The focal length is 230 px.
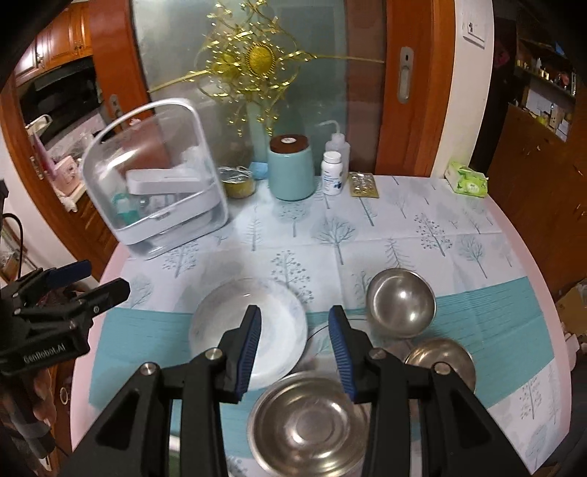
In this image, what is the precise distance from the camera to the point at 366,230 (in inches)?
17.42

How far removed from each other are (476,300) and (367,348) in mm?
394

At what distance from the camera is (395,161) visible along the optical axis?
1.847ft

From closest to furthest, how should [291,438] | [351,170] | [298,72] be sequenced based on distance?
1. [291,438]
2. [298,72]
3. [351,170]

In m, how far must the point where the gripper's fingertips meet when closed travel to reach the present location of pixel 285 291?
0.211

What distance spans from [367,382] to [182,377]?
64mm

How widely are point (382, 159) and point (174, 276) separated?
60.5 centimetres

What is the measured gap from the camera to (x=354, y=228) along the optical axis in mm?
448

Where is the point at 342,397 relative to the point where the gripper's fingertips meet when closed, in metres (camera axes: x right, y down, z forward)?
(0.058, 0.144, 0.103)

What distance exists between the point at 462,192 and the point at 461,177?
1.73 inches

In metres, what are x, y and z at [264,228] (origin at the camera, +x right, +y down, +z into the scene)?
(-0.064, -0.048, 0.462)

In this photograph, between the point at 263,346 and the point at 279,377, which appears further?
the point at 263,346

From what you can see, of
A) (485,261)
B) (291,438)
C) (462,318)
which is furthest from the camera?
(485,261)

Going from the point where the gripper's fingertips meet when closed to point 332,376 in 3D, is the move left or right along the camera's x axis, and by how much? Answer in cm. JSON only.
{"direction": "right", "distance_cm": 4.4}

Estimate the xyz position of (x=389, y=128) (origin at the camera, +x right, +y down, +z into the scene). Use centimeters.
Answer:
(25.3, -32.7, 49.2)

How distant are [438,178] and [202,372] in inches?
29.39

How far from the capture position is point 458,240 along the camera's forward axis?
1.338ft

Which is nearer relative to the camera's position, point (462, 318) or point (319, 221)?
point (462, 318)

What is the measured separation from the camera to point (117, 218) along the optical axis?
327 mm

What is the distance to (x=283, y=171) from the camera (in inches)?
17.93

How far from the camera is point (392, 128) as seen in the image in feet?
1.609

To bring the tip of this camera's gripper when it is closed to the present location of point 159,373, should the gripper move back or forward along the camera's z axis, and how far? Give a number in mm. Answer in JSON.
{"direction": "back", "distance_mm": 69}

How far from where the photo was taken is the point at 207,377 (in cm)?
6.2

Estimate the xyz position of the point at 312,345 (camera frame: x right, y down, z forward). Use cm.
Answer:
(2.6, 13.6, 30.6)

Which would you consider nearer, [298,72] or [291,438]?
[291,438]

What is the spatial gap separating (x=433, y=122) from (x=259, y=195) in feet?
1.699

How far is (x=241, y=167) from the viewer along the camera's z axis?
56.3 centimetres
